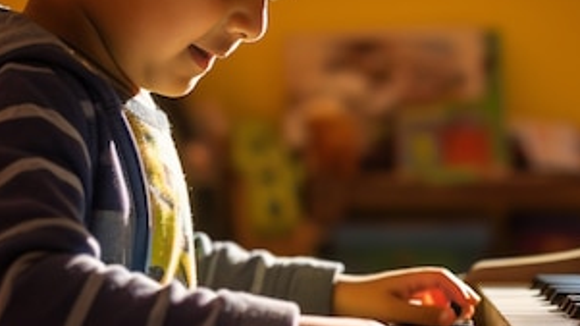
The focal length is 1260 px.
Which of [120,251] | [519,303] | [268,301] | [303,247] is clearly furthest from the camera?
[303,247]

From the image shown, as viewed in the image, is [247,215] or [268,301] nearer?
[268,301]

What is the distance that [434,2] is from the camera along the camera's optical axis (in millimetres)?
4131

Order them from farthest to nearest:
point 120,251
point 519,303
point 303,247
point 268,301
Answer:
point 303,247 > point 519,303 > point 120,251 > point 268,301

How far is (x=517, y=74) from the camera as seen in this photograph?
4130mm

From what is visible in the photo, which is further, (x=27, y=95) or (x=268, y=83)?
(x=268, y=83)

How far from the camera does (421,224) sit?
12.7 feet

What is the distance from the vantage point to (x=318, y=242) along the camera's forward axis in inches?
149

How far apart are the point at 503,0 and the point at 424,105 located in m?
0.47

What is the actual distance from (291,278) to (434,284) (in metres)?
0.19

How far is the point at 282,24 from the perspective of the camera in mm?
4142

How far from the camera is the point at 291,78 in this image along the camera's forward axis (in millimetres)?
4068

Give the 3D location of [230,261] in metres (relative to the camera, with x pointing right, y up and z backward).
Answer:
(-0.07, -0.11, -1.44)

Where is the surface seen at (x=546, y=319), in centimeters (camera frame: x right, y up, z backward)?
(24, -14, -115)

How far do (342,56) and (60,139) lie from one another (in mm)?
3139

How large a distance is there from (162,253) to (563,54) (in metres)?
3.14

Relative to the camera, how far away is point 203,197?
3789mm

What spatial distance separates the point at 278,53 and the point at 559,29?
3.08 feet

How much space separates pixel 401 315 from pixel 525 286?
0.85 ft

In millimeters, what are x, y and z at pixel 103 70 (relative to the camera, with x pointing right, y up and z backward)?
(-170, 85, -1171)

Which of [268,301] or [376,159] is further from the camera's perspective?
[376,159]

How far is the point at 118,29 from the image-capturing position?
1149 millimetres

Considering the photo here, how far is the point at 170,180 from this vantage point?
4.18ft
